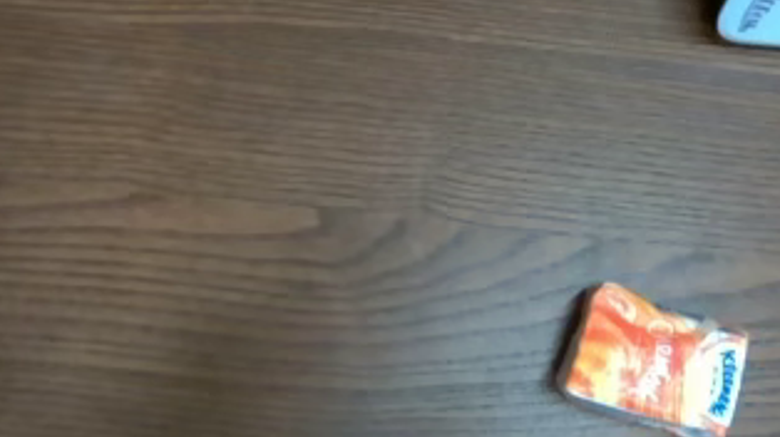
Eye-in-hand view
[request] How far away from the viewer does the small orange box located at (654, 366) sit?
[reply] approximately 13.7 inches
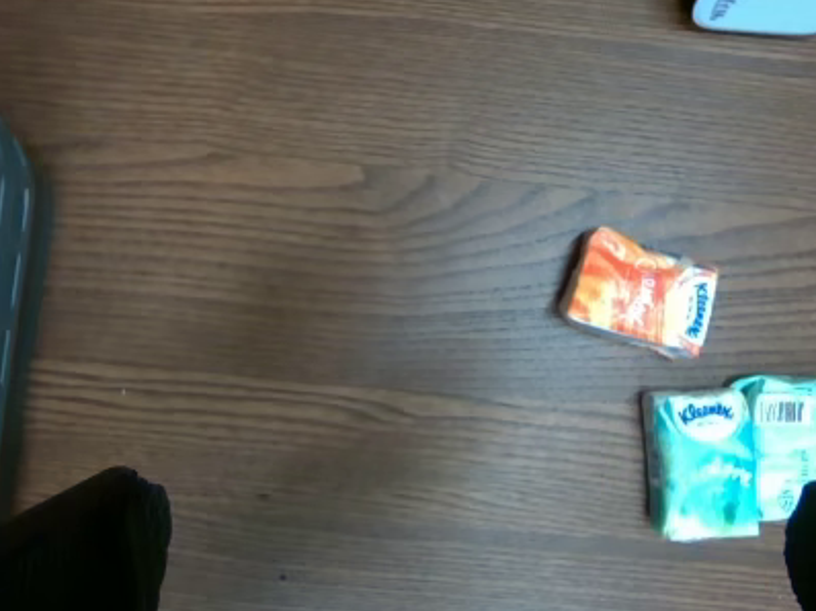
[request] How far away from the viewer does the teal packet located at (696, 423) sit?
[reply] approximately 13.6 inches
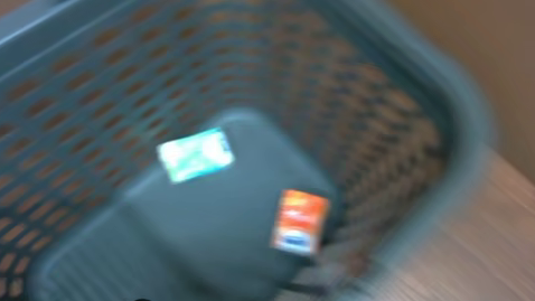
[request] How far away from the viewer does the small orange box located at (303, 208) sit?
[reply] approximately 18.0 inches
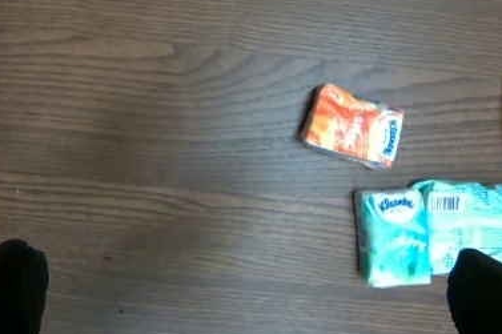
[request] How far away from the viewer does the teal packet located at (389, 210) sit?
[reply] approximately 13.6 inches
